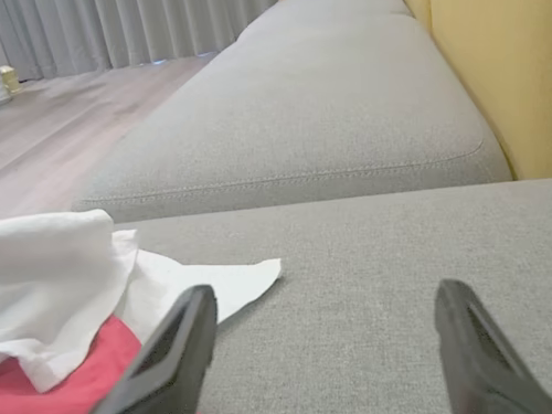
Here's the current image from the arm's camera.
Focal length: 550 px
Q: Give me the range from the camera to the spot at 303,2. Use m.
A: 2.109
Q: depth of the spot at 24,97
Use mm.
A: 3519
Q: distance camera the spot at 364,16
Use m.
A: 1.495
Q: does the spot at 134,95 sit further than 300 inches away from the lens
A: No
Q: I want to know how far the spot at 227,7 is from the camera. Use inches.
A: 146.8
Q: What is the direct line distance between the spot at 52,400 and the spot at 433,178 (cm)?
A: 47.5
